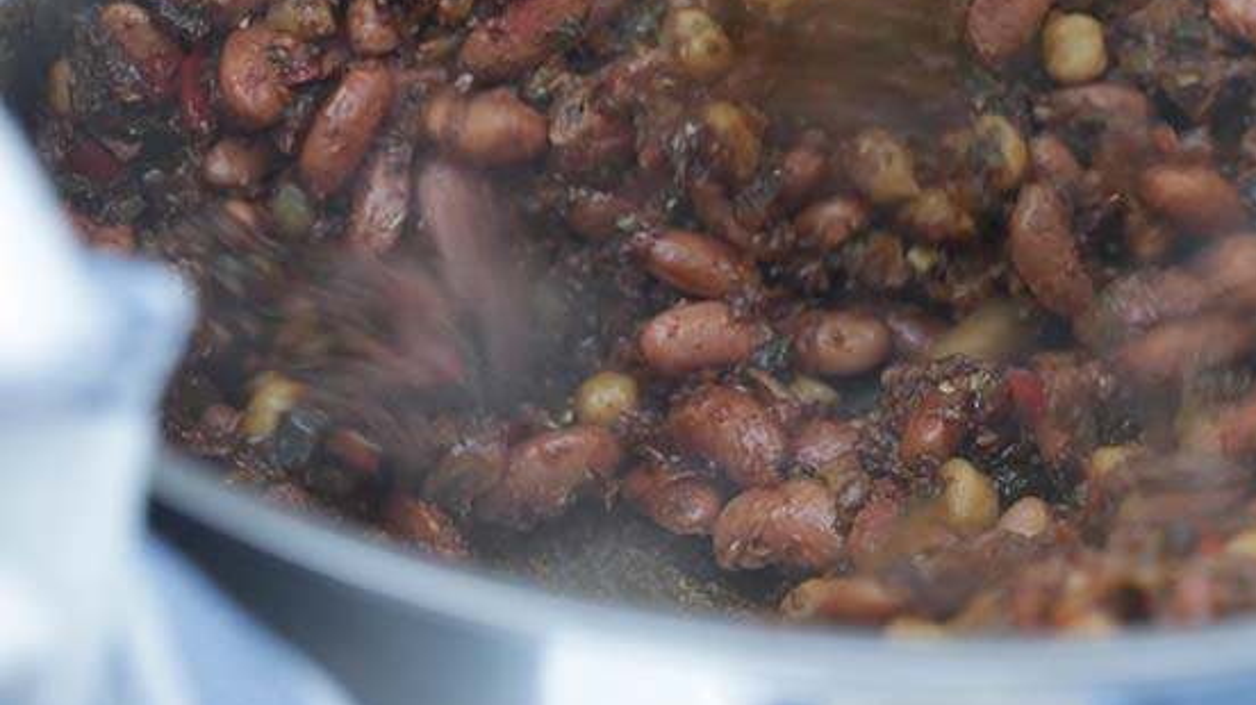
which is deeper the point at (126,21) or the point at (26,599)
The point at (126,21).
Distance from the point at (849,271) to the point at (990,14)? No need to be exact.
Approximately 4 centimetres.
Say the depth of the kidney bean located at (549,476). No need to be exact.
About 40 centimetres.
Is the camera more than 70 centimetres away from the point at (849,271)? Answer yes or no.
no
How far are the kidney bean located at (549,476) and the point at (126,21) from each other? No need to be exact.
Straight line: 8 centimetres.
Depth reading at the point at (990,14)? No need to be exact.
It's about 42 centimetres away.
